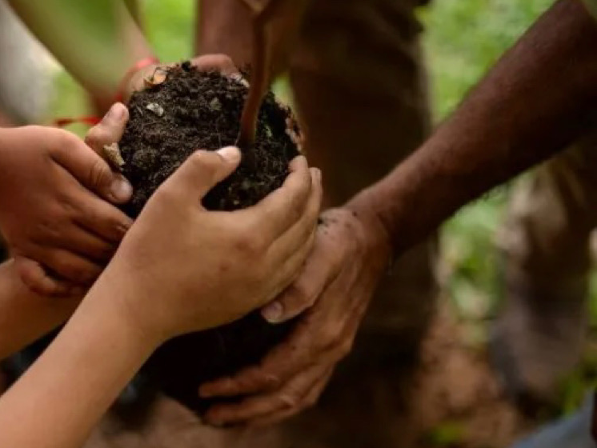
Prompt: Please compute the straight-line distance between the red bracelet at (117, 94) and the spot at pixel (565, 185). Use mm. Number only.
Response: 397

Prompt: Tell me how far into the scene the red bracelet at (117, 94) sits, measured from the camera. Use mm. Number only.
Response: 921

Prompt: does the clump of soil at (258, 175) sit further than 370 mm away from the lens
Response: Yes

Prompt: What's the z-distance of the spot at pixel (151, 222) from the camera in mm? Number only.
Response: 738

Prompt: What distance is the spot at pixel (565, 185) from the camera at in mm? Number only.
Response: 1146

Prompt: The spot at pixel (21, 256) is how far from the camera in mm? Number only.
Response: 852

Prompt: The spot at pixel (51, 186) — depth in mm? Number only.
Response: 812

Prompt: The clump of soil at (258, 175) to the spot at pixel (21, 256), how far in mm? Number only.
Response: 145

